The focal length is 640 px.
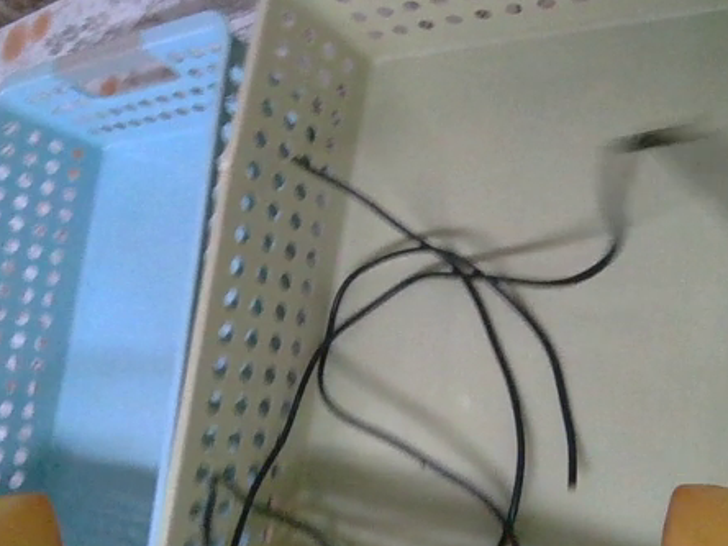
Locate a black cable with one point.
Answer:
(482, 320)

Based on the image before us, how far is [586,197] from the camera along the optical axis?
0.900 ft

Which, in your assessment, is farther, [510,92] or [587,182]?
[510,92]

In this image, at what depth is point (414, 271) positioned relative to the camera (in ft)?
1.016

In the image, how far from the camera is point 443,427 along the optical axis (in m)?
0.286

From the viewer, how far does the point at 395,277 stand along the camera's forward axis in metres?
0.315

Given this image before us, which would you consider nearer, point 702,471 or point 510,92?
point 702,471

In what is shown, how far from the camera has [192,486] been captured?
0.261 m

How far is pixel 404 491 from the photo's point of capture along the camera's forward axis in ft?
0.947

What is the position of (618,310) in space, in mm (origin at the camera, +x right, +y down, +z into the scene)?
(102, 15, 257)

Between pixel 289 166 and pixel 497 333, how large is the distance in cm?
12.3

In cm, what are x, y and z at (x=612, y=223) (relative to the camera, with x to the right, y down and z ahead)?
(10.3, -2.0, 26.6)

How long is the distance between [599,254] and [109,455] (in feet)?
1.024

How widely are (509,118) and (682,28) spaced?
0.259ft

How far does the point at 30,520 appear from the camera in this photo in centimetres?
8.6

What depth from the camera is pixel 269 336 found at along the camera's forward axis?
296mm

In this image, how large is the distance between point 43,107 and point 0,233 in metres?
0.087

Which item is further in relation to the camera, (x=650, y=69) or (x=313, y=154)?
(x=313, y=154)
